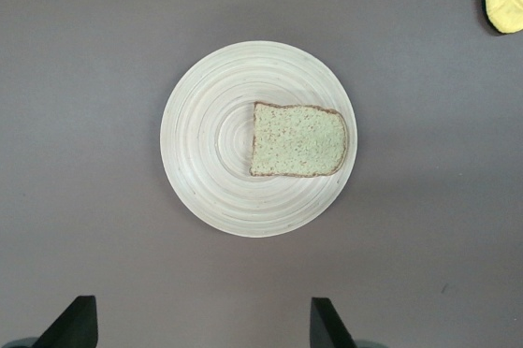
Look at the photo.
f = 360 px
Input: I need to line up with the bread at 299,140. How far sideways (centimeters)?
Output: Probably 12.2 cm right.
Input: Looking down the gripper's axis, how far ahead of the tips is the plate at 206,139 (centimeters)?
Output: Around 43.4 cm to go.
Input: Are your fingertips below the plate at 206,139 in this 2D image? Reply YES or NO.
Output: YES.
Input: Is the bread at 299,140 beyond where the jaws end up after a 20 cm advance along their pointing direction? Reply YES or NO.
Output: YES
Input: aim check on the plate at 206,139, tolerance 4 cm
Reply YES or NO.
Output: NO
